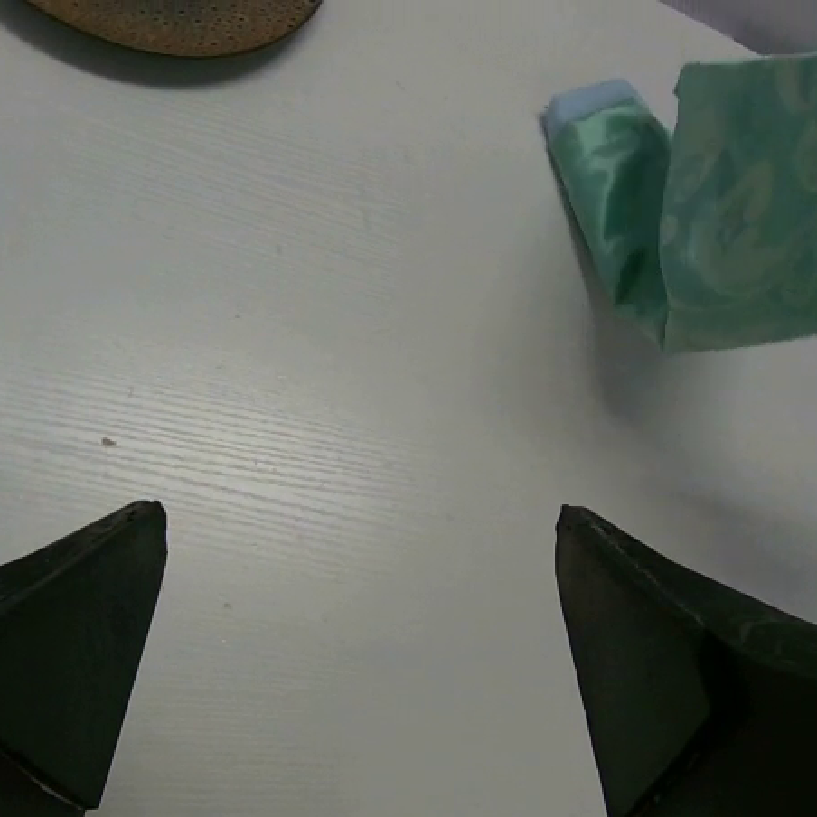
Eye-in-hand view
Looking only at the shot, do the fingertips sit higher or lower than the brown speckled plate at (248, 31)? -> lower
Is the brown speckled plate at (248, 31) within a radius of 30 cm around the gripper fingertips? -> no
